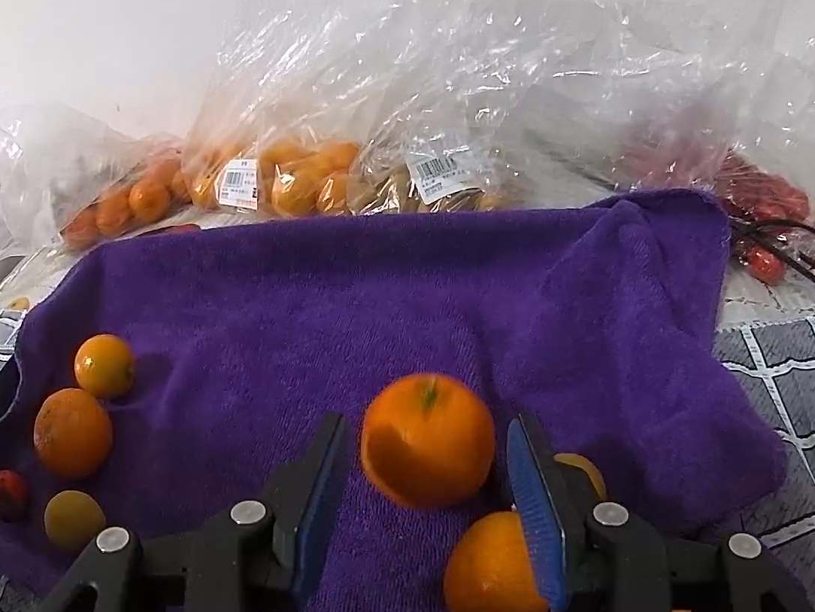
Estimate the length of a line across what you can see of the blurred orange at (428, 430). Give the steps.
Physical size ≈ 4.2 cm
Edge pixels: (428, 373), (428, 509)
Size in pixels = 509 - 373 = 136 px
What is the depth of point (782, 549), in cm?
10.5
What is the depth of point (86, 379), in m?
0.178
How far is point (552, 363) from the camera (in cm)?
18.0
